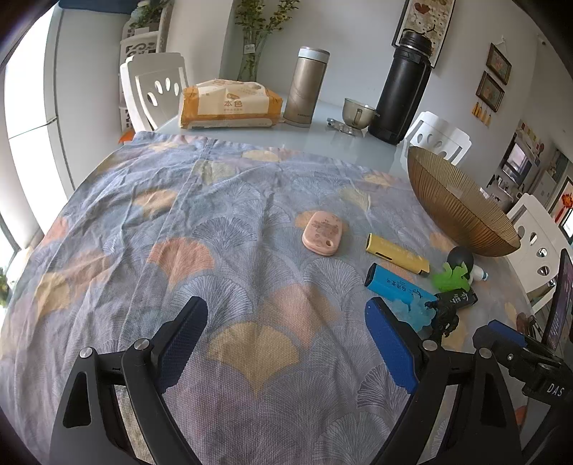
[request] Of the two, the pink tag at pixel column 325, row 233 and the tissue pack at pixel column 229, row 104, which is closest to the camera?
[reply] The pink tag, it seems.
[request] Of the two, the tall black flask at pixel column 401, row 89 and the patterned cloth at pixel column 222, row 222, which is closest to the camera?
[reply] The patterned cloth, it seems.
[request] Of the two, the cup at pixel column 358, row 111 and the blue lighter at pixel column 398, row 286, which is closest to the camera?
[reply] The blue lighter, it seems.
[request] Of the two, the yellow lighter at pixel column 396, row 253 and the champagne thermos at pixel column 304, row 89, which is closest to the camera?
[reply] The yellow lighter, it seems.
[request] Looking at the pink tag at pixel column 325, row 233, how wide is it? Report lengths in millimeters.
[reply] Close to 35 mm.
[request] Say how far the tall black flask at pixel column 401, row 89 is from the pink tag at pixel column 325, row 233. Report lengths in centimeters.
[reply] Roughly 57.0 cm.
